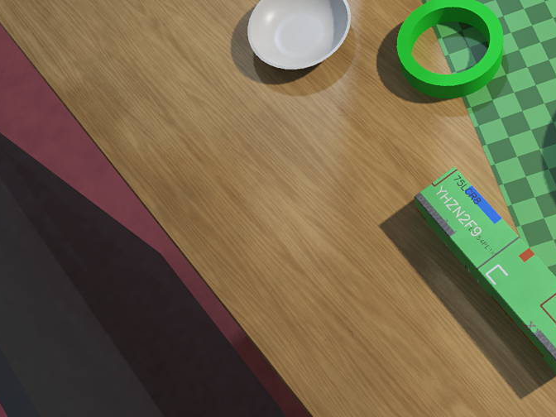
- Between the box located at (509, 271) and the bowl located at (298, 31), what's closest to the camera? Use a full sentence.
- In this photo, of the box located at (509, 271) and the bowl located at (298, 31), the one closer to the camera is the box.
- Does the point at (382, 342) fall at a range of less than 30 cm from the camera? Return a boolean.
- false
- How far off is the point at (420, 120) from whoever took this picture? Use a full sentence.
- The point at (420, 120) has a depth from the camera of 68.4 cm.
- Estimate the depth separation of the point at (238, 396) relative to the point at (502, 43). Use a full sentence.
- The camera's distance to the point at (238, 396) is greater than its distance to the point at (502, 43) by 55.2 cm.
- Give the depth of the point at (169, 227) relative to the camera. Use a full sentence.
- The camera sees the point at (169, 227) at a depth of 71.1 cm.
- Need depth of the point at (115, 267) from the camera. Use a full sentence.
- Looking through the camera, the point at (115, 267) is about 114.1 cm away.
